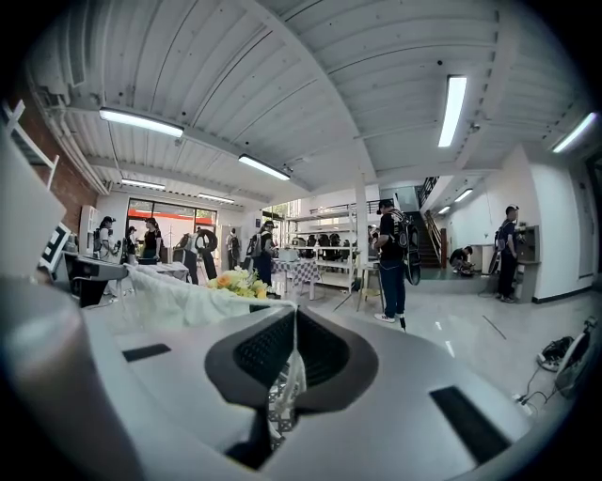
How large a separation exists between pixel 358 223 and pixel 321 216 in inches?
38.95

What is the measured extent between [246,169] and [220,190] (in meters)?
1.328

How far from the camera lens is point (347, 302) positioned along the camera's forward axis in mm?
2447

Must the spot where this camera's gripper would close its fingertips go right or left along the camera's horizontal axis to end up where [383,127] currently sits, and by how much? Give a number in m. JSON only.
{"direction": "right", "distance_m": 1.340}

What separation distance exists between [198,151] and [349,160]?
3.122m

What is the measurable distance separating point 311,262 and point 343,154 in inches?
87.60

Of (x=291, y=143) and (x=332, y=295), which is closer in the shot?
(x=291, y=143)

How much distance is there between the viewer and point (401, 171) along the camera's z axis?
2.755m

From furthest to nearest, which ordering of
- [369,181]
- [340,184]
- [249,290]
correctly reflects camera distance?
[340,184] → [369,181] → [249,290]

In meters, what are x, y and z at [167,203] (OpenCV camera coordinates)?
(-4.512, -1.164, 3.797)

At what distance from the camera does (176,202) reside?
3.961 meters

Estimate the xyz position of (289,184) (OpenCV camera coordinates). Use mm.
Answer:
(-282, -1557, 4053)

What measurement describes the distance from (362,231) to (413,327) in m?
2.339

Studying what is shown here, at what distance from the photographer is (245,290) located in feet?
1.354

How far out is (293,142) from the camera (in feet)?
7.423

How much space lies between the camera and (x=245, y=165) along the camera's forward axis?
297.0 centimetres

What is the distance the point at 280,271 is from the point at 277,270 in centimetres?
9.6

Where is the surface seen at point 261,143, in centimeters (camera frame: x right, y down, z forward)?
(-68.0, -169.6, 224.6)

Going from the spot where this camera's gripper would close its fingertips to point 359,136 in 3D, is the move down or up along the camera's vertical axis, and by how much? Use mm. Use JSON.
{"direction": "up", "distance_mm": 1573}

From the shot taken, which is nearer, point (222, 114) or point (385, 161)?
point (222, 114)

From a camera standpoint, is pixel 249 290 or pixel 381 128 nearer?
pixel 249 290

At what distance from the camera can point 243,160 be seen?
2170 mm

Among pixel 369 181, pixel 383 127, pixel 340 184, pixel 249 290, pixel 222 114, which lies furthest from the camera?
pixel 340 184

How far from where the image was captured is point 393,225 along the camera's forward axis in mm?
1536

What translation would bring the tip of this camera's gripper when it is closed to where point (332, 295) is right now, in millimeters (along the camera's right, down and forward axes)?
(724, 1192, 2742)

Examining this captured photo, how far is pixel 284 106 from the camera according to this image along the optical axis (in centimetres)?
150.1

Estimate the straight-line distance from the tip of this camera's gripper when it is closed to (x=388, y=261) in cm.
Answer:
190.1
